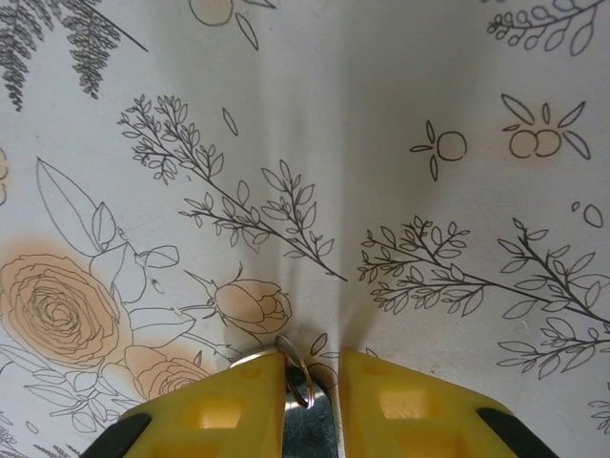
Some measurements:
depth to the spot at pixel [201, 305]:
94 mm
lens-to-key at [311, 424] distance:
99 mm
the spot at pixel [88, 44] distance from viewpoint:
74 mm
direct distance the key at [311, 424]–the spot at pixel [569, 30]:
102 mm
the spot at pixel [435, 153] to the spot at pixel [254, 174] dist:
37 mm
